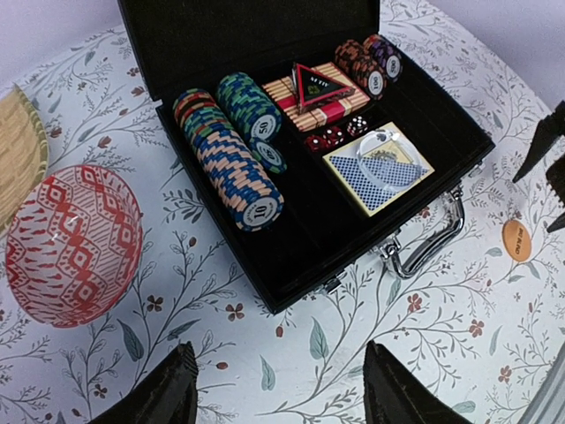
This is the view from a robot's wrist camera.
State how much farther from the camera point (457, 146) is than point (435, 344). [centimetres]
Answer:
~6.3 cm.
how far away is point (226, 92) from point (499, 221)
[centimetres]
Answer:
~31.2 cm.
what is distance between point (146, 118) and point (254, 225)
[centimetres]
Answer:
~16.8 cm.
What is the distance between the camera and point (499, 221)? [centimetres]
Answer:
~27.0 cm.
What is the distance between the camera and point (254, 225)? [centimetres]
Answer:
~22.6 cm.
What distance separates point (457, 146) from point (435, 344)? [centimetres]
Answer:
~19.9 cm.
